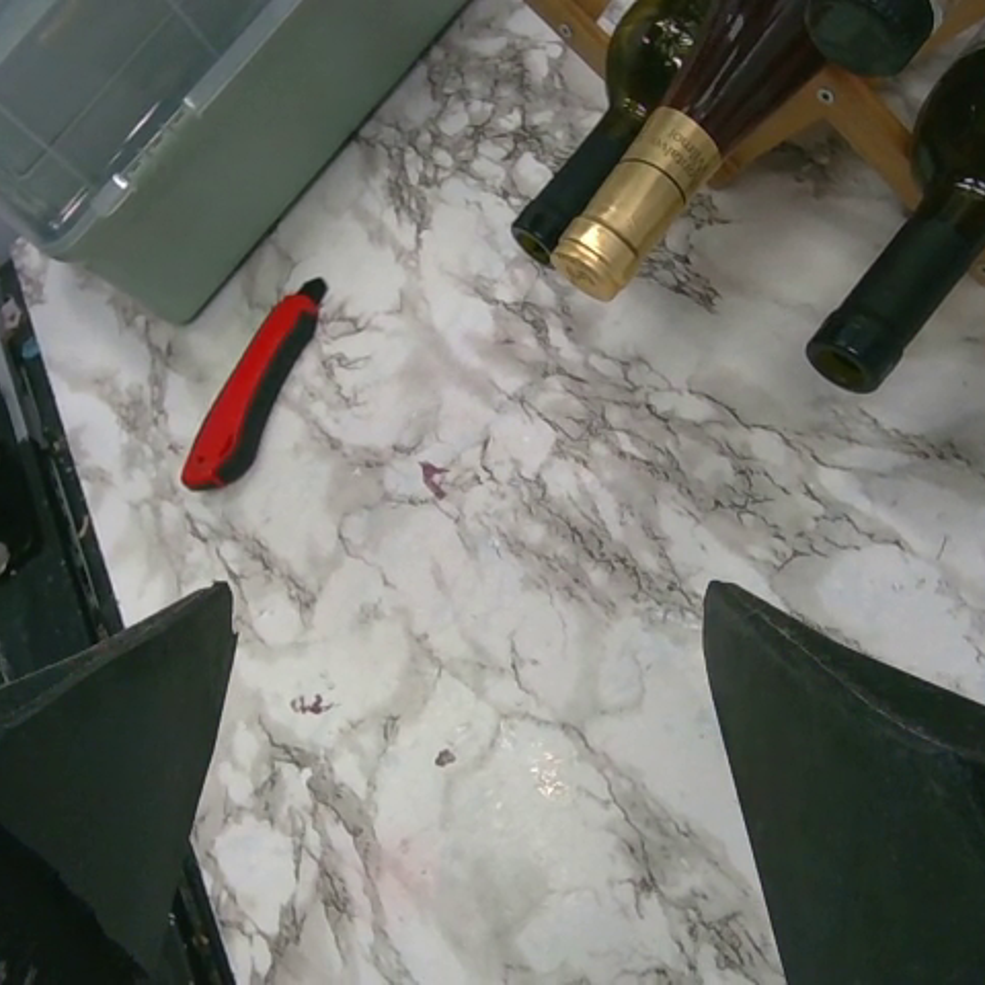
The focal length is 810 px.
To keep a tool well away from the wine bottle at x=651, y=40, on which side of the red box cutter should it wait, left or right in the image? Answer: Left.
Going straight to the red box cutter from the wine bottle at x=651, y=40, does the wrist move toward the image's left or right side? Answer: Left.
If your eyes travel up the frame, which of the wine bottle at x=651, y=40 or the red box cutter is the final one they meet? Answer: The wine bottle.
Suppose a robot must pull the wine rack at x=844, y=101, not push it, so it lines up with the image centre. Which side of the wine rack at x=844, y=101 should the gripper hold, right or left? Answer: Left.
Starting a slow upward pan at the bottom of the picture, which would a viewer see before the other: the wine bottle at x=651, y=40 or the red box cutter? Answer: The red box cutter.
Suppose the image is cut in two down the middle and only the left piece is saved. Is the part of the wine rack at x=844, y=101 in the saved piece? Answer: No.
